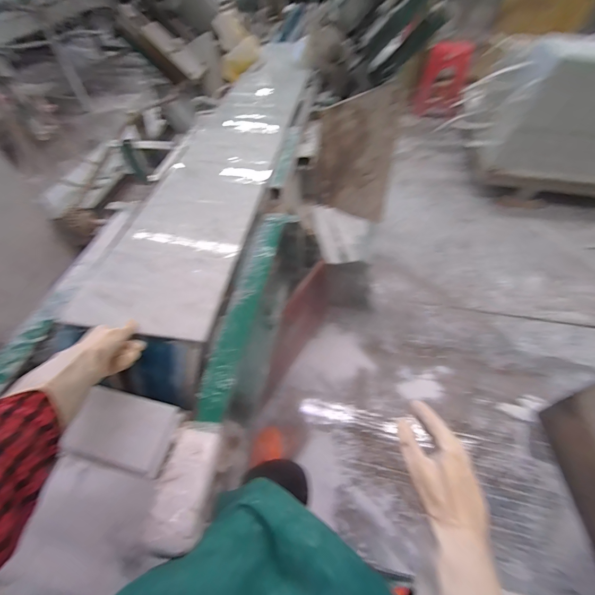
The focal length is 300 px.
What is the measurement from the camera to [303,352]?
4.384 ft

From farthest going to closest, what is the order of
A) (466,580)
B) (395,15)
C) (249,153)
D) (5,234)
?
(5,234)
(395,15)
(249,153)
(466,580)

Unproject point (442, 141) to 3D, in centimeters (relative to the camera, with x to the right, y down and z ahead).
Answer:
(107.4, -115.2, 221.4)

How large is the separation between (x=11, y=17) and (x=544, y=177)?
2994 millimetres

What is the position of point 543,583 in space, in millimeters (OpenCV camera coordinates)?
(707, 822, 870)

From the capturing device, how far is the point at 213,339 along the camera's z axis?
0.583 m

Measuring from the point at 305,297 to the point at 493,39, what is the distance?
204.2 centimetres

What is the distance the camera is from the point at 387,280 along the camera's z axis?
4.900 feet

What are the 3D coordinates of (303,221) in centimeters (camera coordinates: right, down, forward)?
(2.6, -32.1, 126.2)

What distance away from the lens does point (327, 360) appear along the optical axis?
1.354 m

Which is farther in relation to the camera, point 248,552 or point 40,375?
point 248,552

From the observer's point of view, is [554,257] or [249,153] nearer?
[249,153]

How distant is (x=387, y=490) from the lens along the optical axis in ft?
3.413

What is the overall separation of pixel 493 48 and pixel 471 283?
147.9cm

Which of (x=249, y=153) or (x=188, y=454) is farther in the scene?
(x=249, y=153)

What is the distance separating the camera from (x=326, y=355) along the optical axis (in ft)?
4.455

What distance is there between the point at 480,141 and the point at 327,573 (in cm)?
202.4

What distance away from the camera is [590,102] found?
138.1 centimetres

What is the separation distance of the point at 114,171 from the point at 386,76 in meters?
1.728

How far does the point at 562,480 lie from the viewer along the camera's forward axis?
998 millimetres

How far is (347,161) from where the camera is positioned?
125.7 centimetres

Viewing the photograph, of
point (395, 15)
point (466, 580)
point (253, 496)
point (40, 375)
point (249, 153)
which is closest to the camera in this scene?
point (466, 580)

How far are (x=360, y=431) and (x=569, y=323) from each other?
1.079m
